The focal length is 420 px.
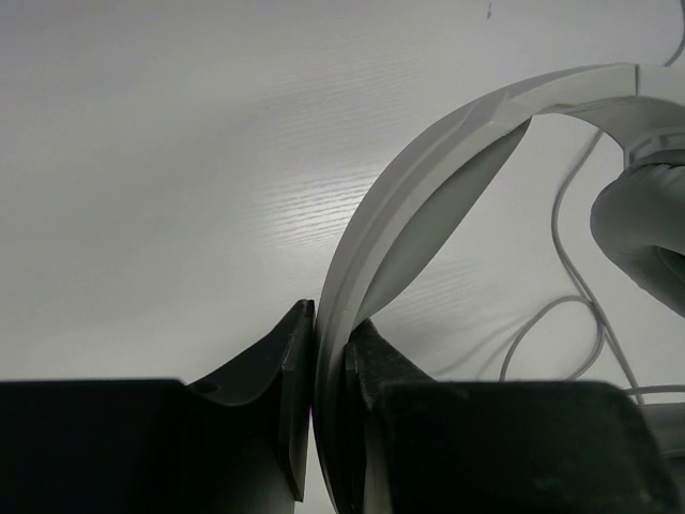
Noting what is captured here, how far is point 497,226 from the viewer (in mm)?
370

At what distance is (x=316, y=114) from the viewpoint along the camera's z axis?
0.353 m

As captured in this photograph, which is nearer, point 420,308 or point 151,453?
point 151,453

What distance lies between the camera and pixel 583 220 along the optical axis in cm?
38.8

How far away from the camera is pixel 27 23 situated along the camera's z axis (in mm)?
318

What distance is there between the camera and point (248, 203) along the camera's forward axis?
1.084 feet

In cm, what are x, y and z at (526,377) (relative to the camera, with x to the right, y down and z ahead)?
(15.3, 9.7, 35.4)

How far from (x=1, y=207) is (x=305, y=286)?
224 millimetres

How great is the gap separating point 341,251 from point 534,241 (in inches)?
12.13

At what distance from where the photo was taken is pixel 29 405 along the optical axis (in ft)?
0.106

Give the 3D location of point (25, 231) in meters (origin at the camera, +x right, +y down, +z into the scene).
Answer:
(-0.229, -0.022, 0.296)

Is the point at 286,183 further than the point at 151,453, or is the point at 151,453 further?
the point at 286,183

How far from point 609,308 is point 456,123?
34.9 cm

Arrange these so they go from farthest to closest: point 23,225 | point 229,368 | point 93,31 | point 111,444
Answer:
point 93,31 > point 23,225 > point 229,368 > point 111,444

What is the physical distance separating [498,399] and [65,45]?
410 mm

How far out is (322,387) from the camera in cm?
11.0

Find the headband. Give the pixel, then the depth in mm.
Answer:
(429, 170), 106 mm

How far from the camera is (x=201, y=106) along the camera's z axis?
33.5 centimetres
